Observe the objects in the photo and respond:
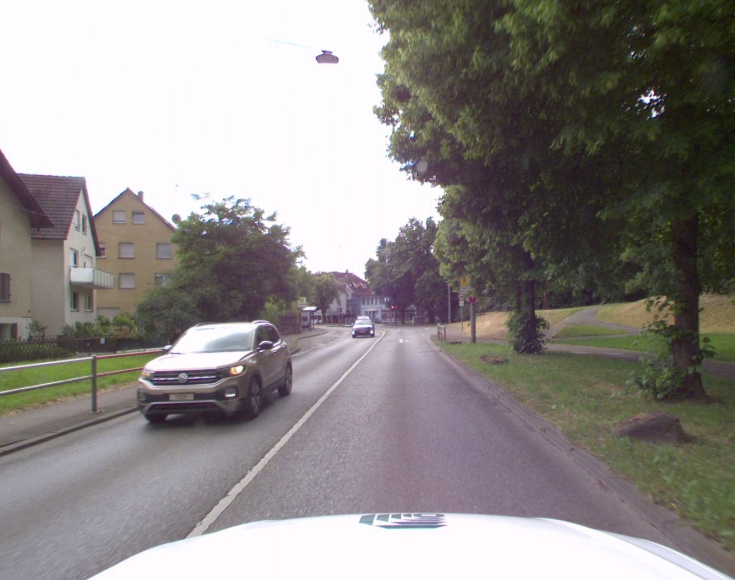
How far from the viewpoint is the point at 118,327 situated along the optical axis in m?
36.1

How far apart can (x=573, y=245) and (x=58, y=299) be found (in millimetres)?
30410

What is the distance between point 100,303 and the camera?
4461 cm

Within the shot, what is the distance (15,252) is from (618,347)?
1142 inches

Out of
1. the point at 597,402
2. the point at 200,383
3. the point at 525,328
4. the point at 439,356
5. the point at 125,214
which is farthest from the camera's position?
the point at 125,214

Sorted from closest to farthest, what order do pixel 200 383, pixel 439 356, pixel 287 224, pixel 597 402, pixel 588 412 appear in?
pixel 588 412, pixel 597 402, pixel 200 383, pixel 439 356, pixel 287 224

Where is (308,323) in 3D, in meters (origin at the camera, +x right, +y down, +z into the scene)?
(-6.15, 3.58, 56.21)

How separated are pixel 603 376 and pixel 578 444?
6628 mm

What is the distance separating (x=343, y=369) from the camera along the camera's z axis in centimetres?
1603

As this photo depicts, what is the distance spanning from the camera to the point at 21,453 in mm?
6502

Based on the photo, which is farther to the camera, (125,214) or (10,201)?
(125,214)

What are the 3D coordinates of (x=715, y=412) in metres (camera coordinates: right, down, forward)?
(4.43, 1.53, 6.30)

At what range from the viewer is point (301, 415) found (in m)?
8.24

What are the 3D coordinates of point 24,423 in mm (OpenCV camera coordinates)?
(-5076, 1978, 7972)

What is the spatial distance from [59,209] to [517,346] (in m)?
29.5

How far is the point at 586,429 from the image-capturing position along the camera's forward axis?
18.7ft

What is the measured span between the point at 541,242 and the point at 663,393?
5.05 meters

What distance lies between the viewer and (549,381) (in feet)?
36.2

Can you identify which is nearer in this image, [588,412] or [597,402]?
[588,412]

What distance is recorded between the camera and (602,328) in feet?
111

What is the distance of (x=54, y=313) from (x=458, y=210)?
29.1 m

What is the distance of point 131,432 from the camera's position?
764 cm

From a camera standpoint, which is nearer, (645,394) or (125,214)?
(645,394)
